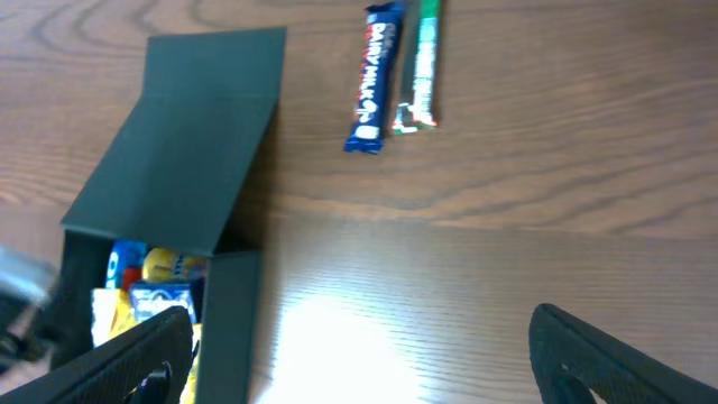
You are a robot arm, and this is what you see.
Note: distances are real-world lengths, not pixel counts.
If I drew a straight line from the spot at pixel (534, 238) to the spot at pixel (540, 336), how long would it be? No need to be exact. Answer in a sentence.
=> The vector from the spot at pixel (534, 238) to the spot at pixel (540, 336) has a length of 10 in.
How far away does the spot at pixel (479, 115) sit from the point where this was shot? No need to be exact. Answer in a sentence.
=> The camera's distance to the spot at pixel (479, 115) comes out to 13 in.
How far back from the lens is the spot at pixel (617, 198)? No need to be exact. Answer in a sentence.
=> From the lens, the spot at pixel (617, 198) is about 11 in away.
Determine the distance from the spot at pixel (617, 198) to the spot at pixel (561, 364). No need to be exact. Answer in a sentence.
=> Going straight from the spot at pixel (617, 198) to the spot at pixel (561, 364) covers 11 in.
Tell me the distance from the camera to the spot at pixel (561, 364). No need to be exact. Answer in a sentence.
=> Looking through the camera, the spot at pixel (561, 364) is about 3 in away.
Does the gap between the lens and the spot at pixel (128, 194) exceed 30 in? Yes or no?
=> No.
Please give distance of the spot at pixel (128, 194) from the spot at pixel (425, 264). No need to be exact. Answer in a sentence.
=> The Euclidean distance from the spot at pixel (128, 194) to the spot at pixel (425, 264) measures 12 in.
